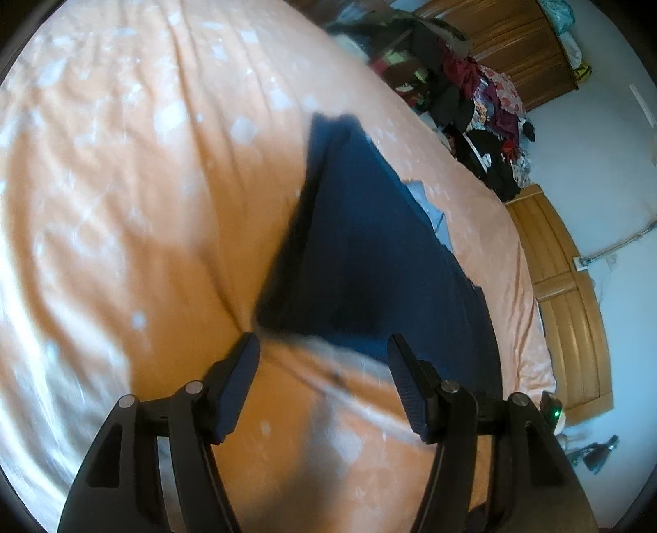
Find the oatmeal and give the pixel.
I can't spot any oatmeal.
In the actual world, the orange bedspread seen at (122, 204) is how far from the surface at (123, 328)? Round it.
0.06 meters.
